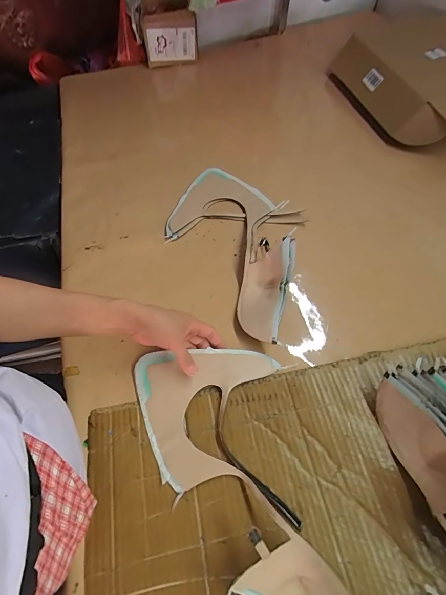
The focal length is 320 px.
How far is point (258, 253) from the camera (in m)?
0.531
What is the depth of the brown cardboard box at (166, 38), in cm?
88.2
